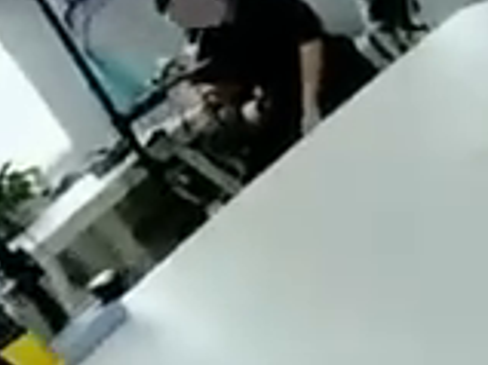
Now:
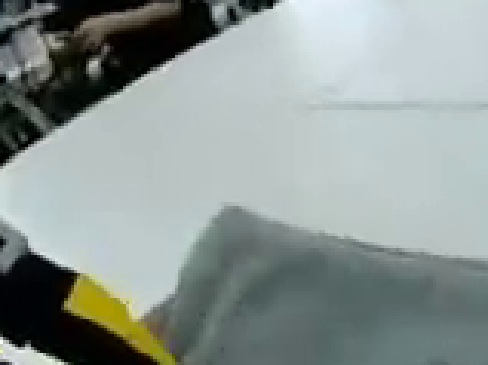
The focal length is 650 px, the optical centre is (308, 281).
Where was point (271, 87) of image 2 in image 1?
[454, 130]
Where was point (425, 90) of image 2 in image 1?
out of view
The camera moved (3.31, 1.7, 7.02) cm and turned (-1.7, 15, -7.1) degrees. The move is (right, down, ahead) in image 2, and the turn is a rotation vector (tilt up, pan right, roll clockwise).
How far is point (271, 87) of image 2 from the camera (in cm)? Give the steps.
Match in image 1: (454, 130)
Lens distortion: too large to triangulate
Estimated depth: about 60.6 cm
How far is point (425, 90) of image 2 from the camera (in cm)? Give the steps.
Match in image 1: out of view, so can't triangulate
Estimated depth: about 46.0 cm
